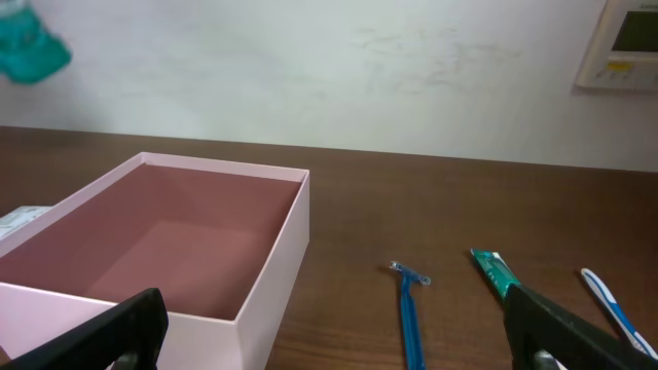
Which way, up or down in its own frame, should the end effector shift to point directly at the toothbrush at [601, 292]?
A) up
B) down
B) down
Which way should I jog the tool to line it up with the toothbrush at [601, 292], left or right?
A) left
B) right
B) right
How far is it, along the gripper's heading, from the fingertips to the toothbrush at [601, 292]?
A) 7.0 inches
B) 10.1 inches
A) 7.0 inches
